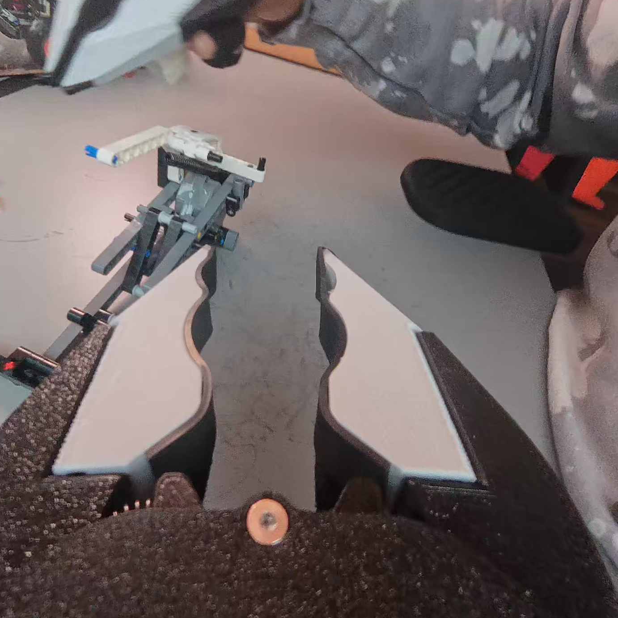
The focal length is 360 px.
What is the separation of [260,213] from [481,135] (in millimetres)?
225

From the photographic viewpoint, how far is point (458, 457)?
6.9 cm

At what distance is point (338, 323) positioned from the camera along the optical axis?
10.0 centimetres

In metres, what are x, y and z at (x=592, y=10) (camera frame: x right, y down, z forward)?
(0.206, -0.222, 0.281)

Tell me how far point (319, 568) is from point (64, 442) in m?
0.05

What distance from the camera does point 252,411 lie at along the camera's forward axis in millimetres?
200

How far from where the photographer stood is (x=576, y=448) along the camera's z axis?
228 millimetres

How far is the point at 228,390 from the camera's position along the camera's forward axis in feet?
0.67

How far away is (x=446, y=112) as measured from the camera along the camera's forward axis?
32.4cm

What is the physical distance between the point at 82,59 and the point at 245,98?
0.36m

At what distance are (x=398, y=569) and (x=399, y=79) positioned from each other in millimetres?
335

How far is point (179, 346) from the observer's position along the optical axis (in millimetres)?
85

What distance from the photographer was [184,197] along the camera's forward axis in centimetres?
23.1

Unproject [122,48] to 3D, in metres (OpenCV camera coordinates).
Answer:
(-0.091, -0.127, 0.159)

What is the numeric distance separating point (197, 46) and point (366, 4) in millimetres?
138

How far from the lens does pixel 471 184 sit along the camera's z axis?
15.99 inches

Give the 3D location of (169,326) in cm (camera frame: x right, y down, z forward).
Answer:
(-3.7, 0.4, 9.1)

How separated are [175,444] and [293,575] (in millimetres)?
30
